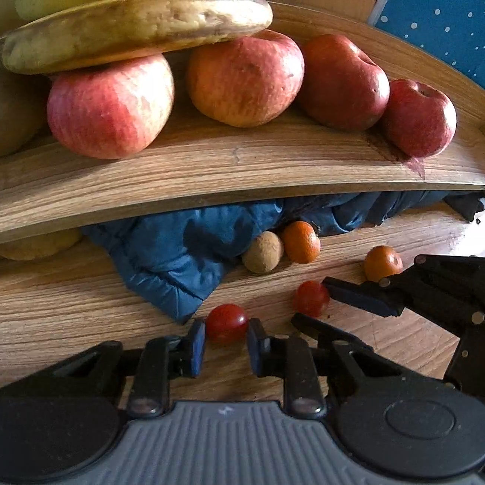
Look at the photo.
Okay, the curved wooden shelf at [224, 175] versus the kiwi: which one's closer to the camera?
the curved wooden shelf
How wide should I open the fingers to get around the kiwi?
~0.9 in
